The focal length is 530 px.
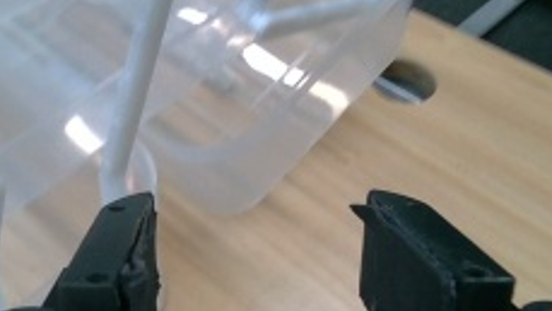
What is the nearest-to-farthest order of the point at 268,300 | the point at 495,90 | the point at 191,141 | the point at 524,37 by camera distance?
the point at 268,300, the point at 191,141, the point at 495,90, the point at 524,37

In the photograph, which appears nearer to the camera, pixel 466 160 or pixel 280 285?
pixel 280 285

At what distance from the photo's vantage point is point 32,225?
0.302 meters

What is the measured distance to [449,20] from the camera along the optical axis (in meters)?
1.591

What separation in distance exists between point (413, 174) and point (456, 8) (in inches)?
55.81

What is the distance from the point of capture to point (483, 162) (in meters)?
0.366

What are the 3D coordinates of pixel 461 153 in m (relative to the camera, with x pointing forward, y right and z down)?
(0.371, 0.124, -0.001)

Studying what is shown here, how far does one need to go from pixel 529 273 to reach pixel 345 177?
0.118 metres

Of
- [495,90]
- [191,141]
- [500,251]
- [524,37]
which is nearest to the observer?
[500,251]

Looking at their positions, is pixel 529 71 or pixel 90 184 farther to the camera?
pixel 529 71

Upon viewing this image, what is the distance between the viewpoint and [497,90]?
41.5 cm

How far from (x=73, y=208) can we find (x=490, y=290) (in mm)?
287

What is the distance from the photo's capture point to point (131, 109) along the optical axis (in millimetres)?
176

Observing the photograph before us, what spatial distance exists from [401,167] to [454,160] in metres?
0.037

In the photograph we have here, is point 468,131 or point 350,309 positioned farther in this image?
point 468,131

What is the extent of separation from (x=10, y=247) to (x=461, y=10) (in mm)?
1575

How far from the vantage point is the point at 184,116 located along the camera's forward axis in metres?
0.373

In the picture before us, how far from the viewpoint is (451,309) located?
72mm

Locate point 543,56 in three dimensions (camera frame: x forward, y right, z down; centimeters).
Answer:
(151.9, 71.1, -26.1)

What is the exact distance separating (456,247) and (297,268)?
22.7 centimetres

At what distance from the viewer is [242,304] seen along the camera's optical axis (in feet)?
0.930

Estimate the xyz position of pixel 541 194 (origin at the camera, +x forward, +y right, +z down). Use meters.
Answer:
(0.353, 0.167, 0.026)

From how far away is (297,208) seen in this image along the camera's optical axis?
32.9cm
